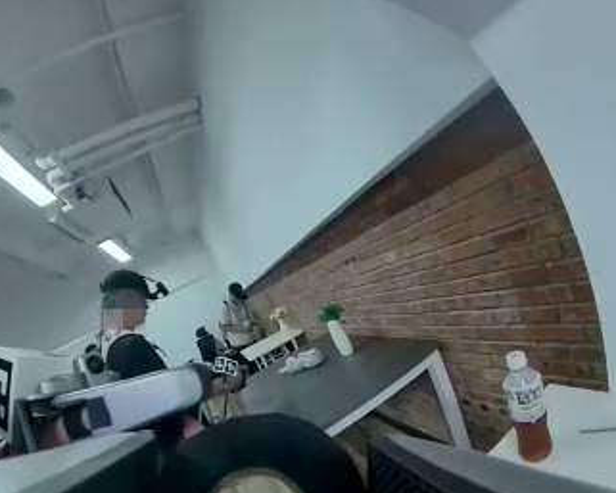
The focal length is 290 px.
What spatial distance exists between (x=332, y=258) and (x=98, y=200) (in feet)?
7.277

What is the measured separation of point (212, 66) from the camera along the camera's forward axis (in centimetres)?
138.4

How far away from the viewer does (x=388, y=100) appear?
2.231 feet

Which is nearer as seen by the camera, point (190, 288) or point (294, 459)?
point (294, 459)

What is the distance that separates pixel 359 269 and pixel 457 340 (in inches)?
18.30

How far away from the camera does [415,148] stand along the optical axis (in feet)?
2.314

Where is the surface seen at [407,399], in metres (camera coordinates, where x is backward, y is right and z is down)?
(-1.217, 0.488, 0.693)

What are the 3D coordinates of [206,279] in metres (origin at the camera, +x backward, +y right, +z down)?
(-3.967, -1.451, 0.441)

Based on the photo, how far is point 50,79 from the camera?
4.346 feet

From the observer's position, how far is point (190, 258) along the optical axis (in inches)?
159.11

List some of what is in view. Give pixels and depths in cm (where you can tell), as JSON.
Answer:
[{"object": "dark table", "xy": [369, 376], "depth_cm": 100.2}, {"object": "bottle", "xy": [528, 411]}]

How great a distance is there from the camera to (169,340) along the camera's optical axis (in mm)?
3680

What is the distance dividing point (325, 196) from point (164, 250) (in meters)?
3.624

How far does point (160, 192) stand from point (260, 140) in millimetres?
2141

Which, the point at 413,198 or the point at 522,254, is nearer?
the point at 522,254

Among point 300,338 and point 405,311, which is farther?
point 300,338

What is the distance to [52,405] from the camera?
5.27 inches

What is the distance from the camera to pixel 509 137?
0.535 m
